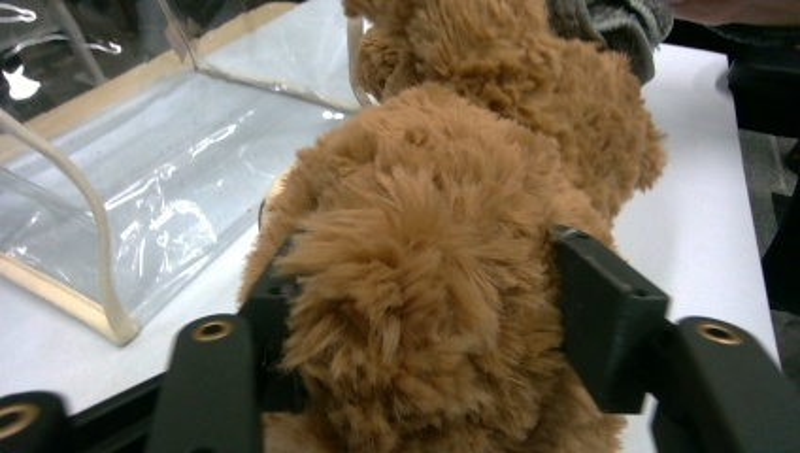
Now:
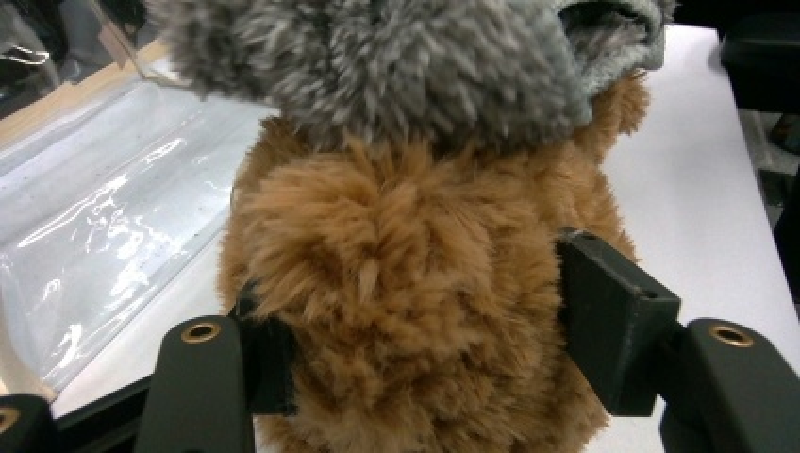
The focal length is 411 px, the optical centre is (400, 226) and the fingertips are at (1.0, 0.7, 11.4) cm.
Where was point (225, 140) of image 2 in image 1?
[272, 130]
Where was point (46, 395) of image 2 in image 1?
[129, 330]
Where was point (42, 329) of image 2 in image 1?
[123, 278]
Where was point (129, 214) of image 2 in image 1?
[189, 189]
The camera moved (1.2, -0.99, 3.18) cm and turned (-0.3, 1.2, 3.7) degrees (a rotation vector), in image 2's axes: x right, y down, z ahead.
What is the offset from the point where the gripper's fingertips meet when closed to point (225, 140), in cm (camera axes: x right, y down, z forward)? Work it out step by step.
Match in image 1: (272, 130)
Lens distortion: small
Without the rotation = (272, 130) rotated by (0.3, -1.2, -3.7) degrees = (256, 136)
Shift in x = 256 - 225 = 31 px
Pixels from centre = 256 - 400 = -144 px
Depth = (focal length * move right - pixels from centre * move ahead) / shift = (411 * 1.2 - (-144) * 3.18) / 31 = (493.2 - (-457.92)) / 31 = 951.12 / 31 = 30.7 cm
Right of the camera = (x - centre x) * depth / focal length = (225 - 400) * 30.7 / 411 = -13.1 cm
Down from the camera = (y - centre y) * depth / focal length = (140 - 226) * 30.7 / 411 = -6.4 cm
Offset = (right, down, depth) - fingertips = (-13.1, -6.4, 30.7) - (1.0, 0.7, 11.4) = (-14.1, -7.1, 19.3) cm
Is that point where the fingertips would close? no
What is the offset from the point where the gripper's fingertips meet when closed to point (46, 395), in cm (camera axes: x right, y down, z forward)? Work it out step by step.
Match in image 1: (129, 330)
Lens distortion: small
Without the rotation = (129, 330) rotated by (0.3, -1.2, -3.7) degrees = (124, 347)
Shift in x = 124 - 46 = 78 px
Pixels from centre = 124 - 400 = -276 px
Depth = (focal length * move right - pixels from centre * move ahead) / shift = (411 * 1.2 - (-276) * 3.18) / 78 = (493.2 - (-877.68)) / 78 = 1370.88 / 78 = 17.6 cm
Right of the camera ≈ -15.3 cm
Down from the camera ≈ 7.3 cm
Offset = (right, down, depth) - fingertips = (-15.3, 7.3, 17.6) - (1.0, 0.7, 11.4) = (-16.3, 6.6, 6.2) cm
Is that point where the fingertips would close? no
